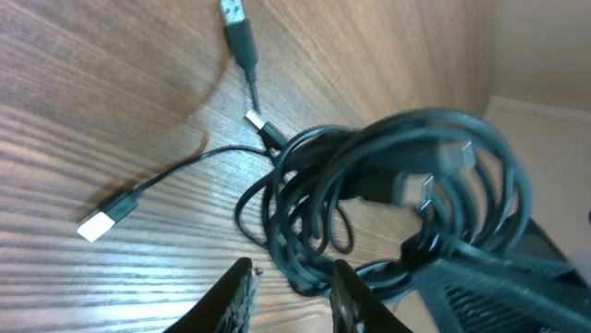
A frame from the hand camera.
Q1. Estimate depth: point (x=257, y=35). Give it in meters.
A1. 0.20

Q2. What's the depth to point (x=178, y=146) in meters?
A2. 0.19

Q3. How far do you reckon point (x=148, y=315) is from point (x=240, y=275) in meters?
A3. 0.18

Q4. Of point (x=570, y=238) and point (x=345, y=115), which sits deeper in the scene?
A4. point (x=570, y=238)

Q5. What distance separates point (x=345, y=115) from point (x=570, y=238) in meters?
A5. 0.76

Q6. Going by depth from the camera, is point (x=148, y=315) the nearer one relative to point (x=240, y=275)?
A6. no

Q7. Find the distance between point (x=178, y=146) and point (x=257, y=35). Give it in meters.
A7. 0.09

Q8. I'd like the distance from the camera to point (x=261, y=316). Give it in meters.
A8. 0.33

